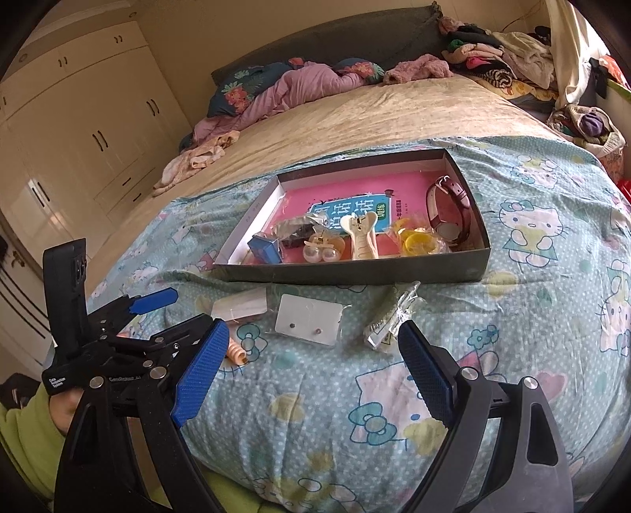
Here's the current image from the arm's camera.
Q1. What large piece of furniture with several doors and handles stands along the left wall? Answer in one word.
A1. Wardrobe

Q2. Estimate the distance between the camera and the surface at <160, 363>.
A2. Close to 0.116 meters.

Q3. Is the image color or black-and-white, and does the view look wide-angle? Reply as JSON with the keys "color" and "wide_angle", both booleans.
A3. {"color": true, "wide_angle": true}

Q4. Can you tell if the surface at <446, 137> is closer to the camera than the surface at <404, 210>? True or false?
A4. false

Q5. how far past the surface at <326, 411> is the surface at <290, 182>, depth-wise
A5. The gap is 0.257 meters.

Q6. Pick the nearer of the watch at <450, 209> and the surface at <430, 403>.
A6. Looks like the surface at <430, 403>.

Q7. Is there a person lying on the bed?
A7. No, nobody is lying on the bed.

